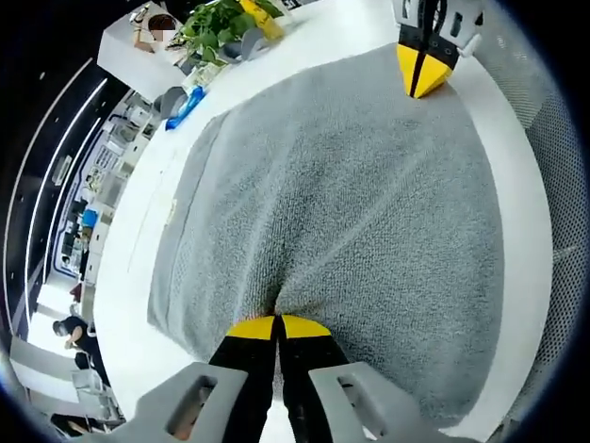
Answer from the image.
- distance the point at (x=368, y=247) to the white table at (x=152, y=354): 30.0 cm.
- sensor-to-grey towel at (x=340, y=204) distance: 12.4 cm.
- nearer of the white table at (x=152, y=354) and the point at (x=276, y=331): The point at (x=276, y=331).
- the point at (x=236, y=220) camera range: 16.4 cm.
